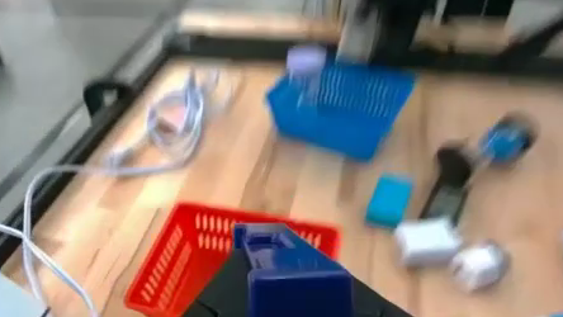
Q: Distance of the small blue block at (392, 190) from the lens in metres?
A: 0.426
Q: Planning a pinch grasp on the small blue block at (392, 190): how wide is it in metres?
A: 0.034
